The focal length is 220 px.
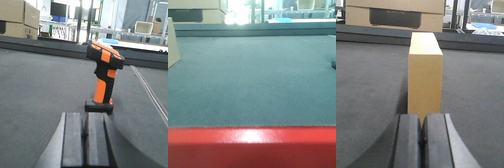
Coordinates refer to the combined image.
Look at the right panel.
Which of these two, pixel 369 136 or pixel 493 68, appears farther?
pixel 493 68

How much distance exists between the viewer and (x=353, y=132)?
1.271 feet

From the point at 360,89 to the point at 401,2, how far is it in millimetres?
578

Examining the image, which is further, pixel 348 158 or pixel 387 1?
pixel 387 1

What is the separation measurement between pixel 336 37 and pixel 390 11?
0.278 meters

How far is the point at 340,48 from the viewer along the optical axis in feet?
3.027

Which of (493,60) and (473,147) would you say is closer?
(473,147)

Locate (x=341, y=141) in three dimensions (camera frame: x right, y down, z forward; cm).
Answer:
(-12.5, 9.2, 36.1)

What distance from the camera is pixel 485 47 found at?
1036 millimetres

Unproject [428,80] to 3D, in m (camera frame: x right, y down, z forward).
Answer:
(0.013, -0.006, 0.316)

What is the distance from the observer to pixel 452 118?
460 mm

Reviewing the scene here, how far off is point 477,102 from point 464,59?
0.401 meters

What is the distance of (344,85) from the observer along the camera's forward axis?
1.856 ft

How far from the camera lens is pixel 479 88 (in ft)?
2.043

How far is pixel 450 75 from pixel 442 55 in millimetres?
408

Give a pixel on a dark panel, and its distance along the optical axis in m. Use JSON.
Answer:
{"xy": [395, 19], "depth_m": 1.005}

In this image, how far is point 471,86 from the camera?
629 millimetres

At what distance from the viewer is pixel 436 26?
3.349 ft
